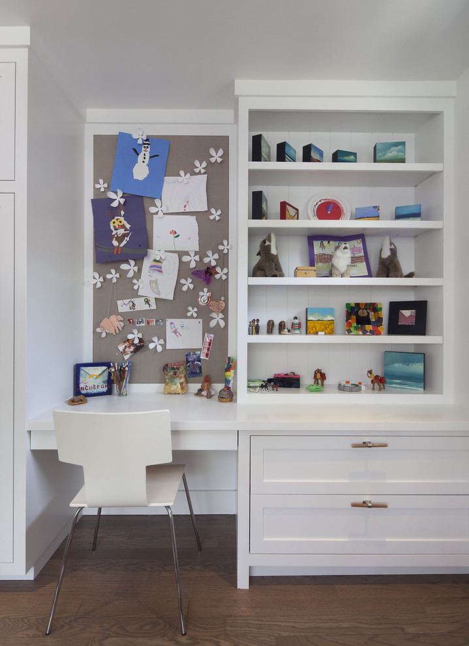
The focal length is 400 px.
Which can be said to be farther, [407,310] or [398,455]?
[407,310]

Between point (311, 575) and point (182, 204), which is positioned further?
point (182, 204)

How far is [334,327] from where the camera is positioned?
7.97ft

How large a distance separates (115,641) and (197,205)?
217 centimetres

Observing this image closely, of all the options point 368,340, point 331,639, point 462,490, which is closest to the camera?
point 331,639

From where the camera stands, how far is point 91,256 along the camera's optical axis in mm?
2496

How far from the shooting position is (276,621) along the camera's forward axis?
5.34 feet

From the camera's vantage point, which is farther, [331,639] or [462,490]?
[462,490]

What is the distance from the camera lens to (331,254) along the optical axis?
7.94ft

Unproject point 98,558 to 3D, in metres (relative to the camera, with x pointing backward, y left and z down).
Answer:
(-2.04, 0.69, 1.20)

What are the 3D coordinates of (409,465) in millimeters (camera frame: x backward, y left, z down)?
(-1843, -801, 654)

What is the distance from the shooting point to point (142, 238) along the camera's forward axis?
245 centimetres

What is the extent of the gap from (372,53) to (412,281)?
113 cm

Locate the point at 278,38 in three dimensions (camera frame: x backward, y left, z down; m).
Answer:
(-1.81, -0.20, -1.28)

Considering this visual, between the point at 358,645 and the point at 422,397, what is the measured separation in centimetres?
119

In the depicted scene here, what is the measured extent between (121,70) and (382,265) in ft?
5.77

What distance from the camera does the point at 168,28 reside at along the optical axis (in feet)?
5.73

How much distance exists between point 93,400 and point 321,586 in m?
1.50

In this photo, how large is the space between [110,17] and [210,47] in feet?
1.47

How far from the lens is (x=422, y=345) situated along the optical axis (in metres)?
2.42

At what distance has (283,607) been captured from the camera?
1.71 m

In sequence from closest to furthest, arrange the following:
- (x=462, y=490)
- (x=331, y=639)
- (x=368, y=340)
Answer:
(x=331, y=639)
(x=462, y=490)
(x=368, y=340)

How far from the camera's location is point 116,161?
8.08 feet
